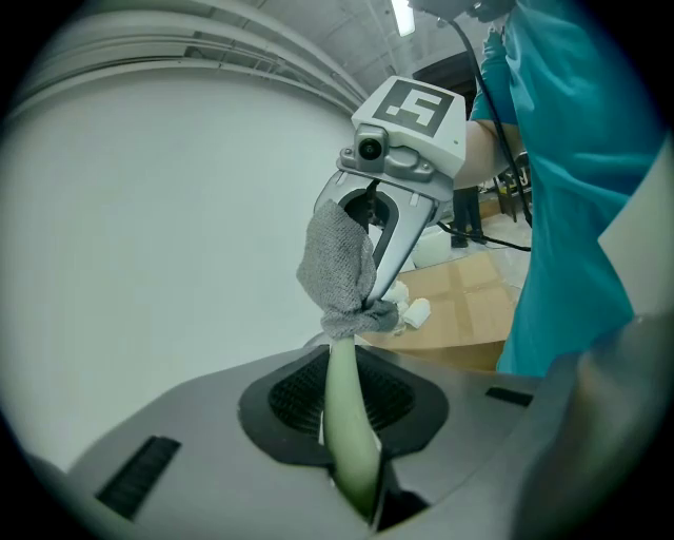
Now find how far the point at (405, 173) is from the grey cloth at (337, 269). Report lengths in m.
Straight line: 0.093 metres.

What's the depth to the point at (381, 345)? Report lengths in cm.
I'd estimate 65.1 centimetres.

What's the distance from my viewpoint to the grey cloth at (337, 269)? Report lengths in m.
It's 0.103 metres away.

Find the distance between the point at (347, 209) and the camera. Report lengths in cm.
I'd estimate 13.1 centimetres.

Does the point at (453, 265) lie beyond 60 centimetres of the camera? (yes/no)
Yes.

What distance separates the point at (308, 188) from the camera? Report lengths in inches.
34.7 inches.

